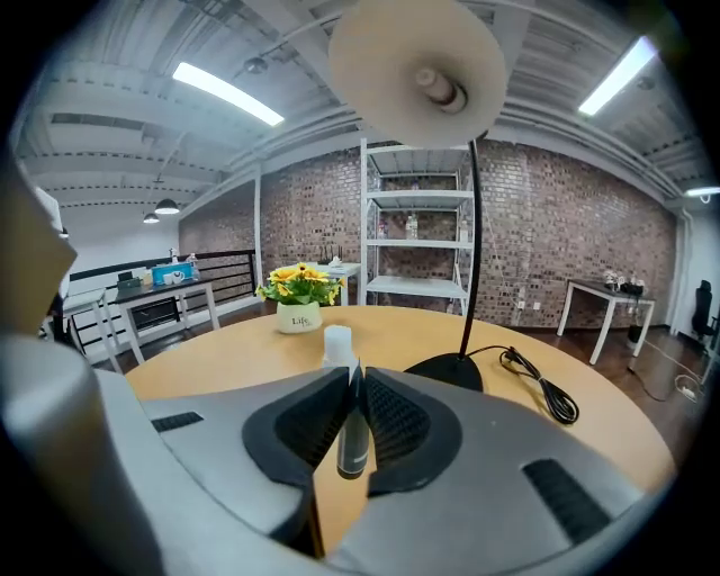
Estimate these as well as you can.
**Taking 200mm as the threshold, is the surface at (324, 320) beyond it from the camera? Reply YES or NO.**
YES.

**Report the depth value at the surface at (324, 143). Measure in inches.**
Depth: 84.8in.

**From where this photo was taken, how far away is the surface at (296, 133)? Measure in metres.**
Close to 1.878m.

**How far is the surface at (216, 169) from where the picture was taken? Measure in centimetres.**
That's 288.0cm.

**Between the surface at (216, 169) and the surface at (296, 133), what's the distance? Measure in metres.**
That's roughly 2.691m.

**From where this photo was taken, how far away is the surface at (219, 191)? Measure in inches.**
126.4in from the camera.

